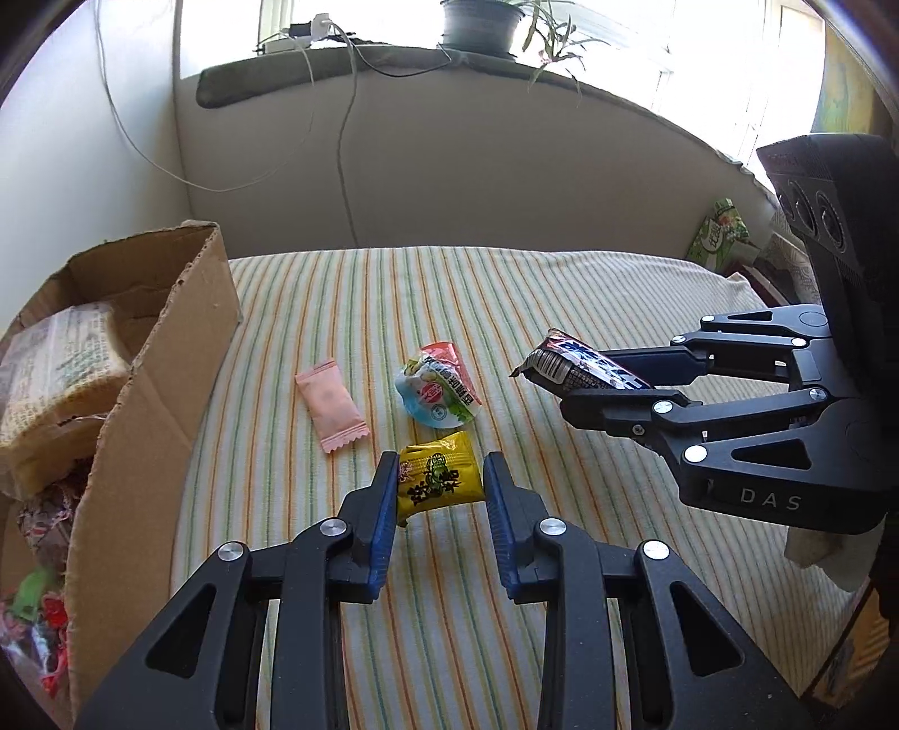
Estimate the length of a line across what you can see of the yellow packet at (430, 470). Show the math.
Real span ≈ 2.2 cm
Edge pixels: (421, 444), (442, 506)
Apparent span = √((442 - 421)² + (506 - 444)²) = 65 px
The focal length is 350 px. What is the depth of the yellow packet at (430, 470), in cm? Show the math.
Distance = focal length · real span / apparent span = 350 · 2.2 / 65 = 11.8 cm
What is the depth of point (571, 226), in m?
0.638
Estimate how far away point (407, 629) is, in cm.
9.7
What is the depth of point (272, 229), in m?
0.523
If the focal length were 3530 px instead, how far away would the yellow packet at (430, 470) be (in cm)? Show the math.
Distance = focal length · real span / apparent span = 3530 · 2.2 / 65 = 119.5 cm
